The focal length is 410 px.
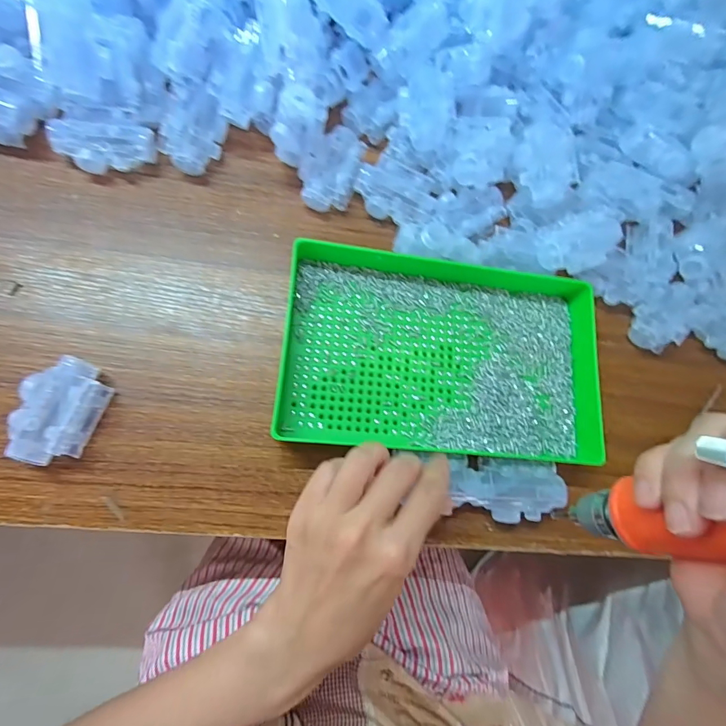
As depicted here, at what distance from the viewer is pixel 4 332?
0.941 feet

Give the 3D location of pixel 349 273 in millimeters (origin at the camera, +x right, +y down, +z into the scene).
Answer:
(-11, -72, 330)

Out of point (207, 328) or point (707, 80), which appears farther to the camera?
point (707, 80)

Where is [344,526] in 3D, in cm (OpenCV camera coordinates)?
(-1.0, 8.7, 21.9)

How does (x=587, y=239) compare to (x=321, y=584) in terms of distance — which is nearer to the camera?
(x=321, y=584)

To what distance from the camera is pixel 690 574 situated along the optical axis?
0.173 meters

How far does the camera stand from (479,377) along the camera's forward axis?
329mm

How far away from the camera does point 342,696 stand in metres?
0.323

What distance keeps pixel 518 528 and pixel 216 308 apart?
292 mm

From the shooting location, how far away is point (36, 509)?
0.877ft

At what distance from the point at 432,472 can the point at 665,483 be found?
0.401ft

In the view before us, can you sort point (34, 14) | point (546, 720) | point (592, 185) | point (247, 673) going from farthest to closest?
point (546, 720) → point (592, 185) → point (34, 14) → point (247, 673)

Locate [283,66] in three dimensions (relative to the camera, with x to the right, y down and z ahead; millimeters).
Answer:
(-59, -221, 305)

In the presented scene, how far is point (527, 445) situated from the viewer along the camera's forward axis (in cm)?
32.2

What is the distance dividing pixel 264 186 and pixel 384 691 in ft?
1.421

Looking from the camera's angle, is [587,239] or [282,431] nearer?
[282,431]

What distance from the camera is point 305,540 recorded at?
0.741 feet

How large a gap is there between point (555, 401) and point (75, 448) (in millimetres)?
355

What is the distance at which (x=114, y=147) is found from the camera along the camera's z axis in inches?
12.33

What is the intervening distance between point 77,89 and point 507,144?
33.4cm

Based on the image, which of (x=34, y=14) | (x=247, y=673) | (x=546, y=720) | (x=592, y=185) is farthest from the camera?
(x=546, y=720)

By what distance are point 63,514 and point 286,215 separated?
10.73 inches

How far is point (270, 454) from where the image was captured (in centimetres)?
30.3
